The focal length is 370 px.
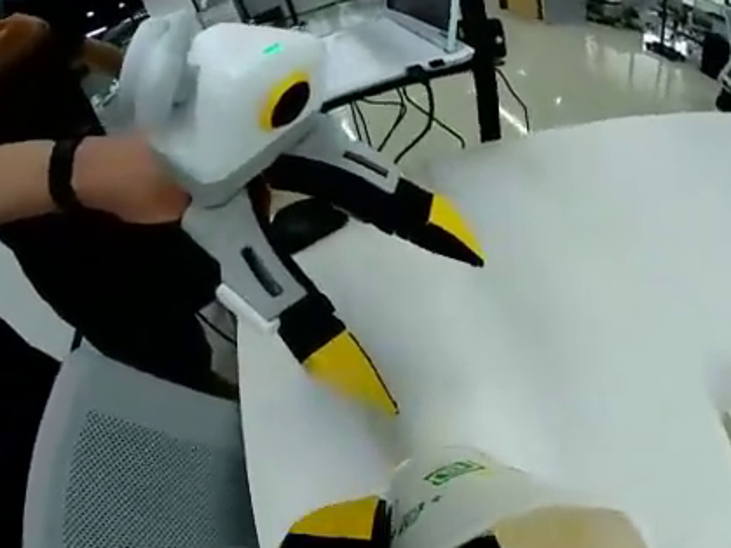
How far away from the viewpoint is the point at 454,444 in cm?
24.3

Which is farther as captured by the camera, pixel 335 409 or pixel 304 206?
pixel 304 206

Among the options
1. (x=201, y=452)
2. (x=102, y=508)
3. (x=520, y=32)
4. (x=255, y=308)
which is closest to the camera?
(x=255, y=308)

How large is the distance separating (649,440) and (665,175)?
0.368 m

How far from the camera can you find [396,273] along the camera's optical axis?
1.188 ft

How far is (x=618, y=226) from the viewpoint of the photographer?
0.328m

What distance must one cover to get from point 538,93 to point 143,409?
8.347 ft

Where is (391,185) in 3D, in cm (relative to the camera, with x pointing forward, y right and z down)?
(19.4, 1.4, -4.8)

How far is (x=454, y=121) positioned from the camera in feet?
6.278

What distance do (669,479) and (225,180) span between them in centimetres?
33.8

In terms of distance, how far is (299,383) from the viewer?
0.311 metres

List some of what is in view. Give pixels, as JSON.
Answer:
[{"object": "grey mesh chair", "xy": [126, 519]}]

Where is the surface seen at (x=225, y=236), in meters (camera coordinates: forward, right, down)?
(0.153, -0.061, -0.018)

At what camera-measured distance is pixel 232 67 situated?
104mm

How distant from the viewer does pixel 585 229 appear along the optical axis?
336 mm

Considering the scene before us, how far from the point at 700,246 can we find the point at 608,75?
2781mm

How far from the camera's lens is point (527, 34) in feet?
9.568
